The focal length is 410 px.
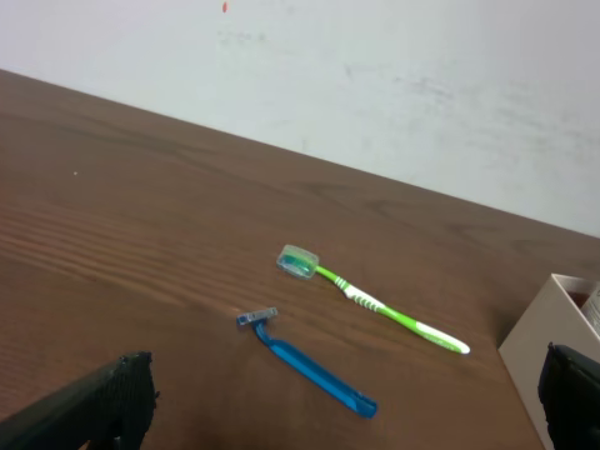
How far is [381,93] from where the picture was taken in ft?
1.799

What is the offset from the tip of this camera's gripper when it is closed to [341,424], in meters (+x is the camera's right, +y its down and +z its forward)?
(0.020, 0.098, 0.170)

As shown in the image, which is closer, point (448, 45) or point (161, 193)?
point (161, 193)

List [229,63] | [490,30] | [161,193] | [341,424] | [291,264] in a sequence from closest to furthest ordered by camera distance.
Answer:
[341,424]
[291,264]
[161,193]
[490,30]
[229,63]

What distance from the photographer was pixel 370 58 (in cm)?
52.7

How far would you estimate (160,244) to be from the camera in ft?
1.239

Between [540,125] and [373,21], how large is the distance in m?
0.271

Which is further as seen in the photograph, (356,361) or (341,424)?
(356,361)

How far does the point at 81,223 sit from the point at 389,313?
0.935 feet

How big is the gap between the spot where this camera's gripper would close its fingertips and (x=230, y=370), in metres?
0.208

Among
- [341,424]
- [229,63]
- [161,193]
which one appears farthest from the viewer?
[229,63]

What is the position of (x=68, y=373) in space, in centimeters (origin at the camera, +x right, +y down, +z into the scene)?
(-14.1, 9.1, 26.1)

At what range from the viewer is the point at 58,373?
10.21 inches

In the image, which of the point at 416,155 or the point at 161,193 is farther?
the point at 416,155

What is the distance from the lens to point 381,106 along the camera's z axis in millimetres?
557

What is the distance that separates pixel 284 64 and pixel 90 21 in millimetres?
262

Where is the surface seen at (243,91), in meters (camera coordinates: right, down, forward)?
(-0.078, -0.187, 0.580)

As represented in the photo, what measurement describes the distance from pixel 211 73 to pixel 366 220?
298 millimetres

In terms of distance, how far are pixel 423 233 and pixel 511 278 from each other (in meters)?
0.117

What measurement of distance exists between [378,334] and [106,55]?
52.6 centimetres

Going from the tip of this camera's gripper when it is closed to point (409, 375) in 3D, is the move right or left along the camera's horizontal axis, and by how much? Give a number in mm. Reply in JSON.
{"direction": "right", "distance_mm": 77}

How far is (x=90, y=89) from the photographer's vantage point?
614 millimetres

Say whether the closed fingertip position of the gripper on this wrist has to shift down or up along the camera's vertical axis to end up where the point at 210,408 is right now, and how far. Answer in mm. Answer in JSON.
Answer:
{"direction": "down", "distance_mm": 80}

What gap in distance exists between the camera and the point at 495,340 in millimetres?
361

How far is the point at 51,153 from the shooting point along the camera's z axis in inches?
18.22

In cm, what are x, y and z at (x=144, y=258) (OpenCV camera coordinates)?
(-13.1, 2.8, 35.8)

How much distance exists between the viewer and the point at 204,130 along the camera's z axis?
0.603 m
